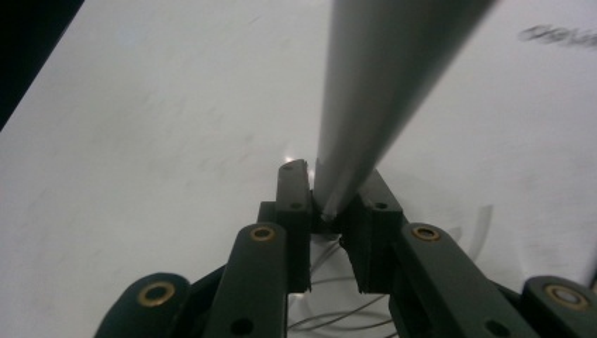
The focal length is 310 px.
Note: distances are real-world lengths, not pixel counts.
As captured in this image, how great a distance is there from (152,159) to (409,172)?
0.142m

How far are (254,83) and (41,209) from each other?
17.8 centimetres

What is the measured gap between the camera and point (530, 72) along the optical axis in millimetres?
110

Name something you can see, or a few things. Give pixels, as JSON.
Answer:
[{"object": "grey marker", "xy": [380, 92]}]

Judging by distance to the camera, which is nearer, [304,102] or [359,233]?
[359,233]

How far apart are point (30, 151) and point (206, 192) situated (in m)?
0.192

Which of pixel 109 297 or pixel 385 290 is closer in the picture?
pixel 385 290

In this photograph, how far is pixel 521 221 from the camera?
9.6 centimetres

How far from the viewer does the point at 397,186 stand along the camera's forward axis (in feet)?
0.376

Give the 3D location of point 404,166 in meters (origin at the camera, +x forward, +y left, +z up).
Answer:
(0.116, -0.040, 0.001)

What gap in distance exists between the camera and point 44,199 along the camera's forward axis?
21.4 cm

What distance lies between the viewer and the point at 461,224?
10.2 cm

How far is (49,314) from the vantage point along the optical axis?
17.4 cm

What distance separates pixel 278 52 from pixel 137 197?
0.373 ft

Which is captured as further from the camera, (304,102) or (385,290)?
(304,102)

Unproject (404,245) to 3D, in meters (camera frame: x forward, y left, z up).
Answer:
(0.069, -0.024, -0.018)

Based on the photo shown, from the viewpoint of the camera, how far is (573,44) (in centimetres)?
10.7

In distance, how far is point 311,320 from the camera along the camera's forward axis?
0.112 m
